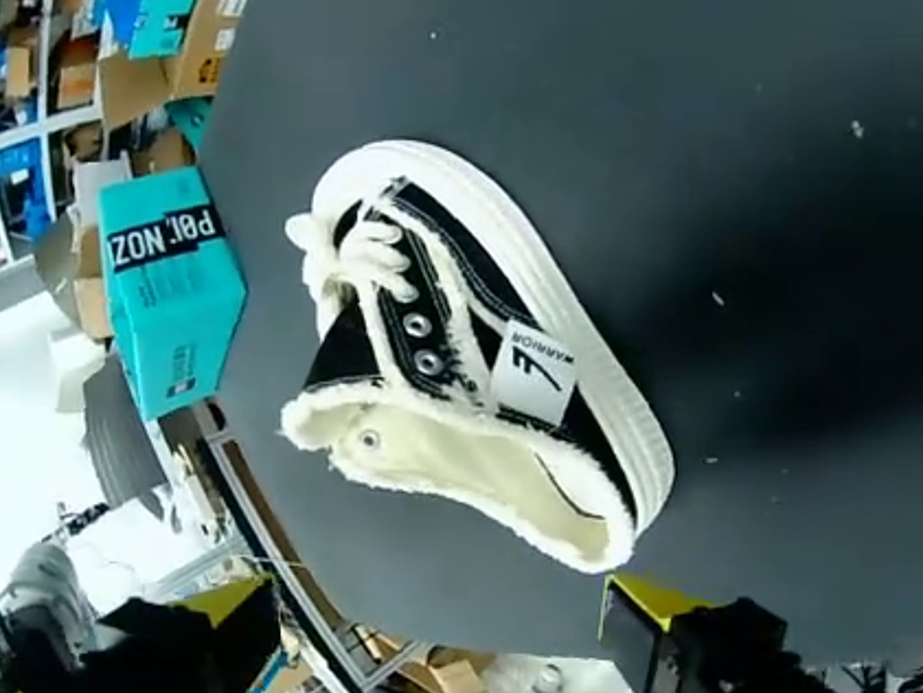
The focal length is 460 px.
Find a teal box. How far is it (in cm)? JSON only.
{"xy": [176, 294], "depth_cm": 44.6}
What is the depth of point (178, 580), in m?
1.226
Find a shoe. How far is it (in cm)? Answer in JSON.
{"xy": [463, 382], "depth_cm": 16.8}
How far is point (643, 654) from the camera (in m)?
0.076
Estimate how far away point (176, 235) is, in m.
0.462
